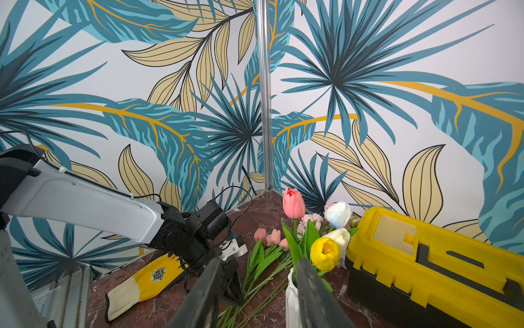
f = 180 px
> side-to-side offset of the white vase located at (290, 305) from fingertips
(1) 6 cm to the right
(2) 6 cm to the left
(1)
> By how much, and which way, is the yellow tulip located at (324, 247) off to the side of the gripper?
(1) 8 cm to the right
(2) 8 cm to the left
(1)
> you need to point at the white vase located at (290, 305) - up or down in your camera picture?
(1) up
(2) down
(2)
> tcp to the white vase located at (290, 305) along the approach axis, how far
(1) 4 cm
(2) 7 cm
(3) 13 cm
(3)
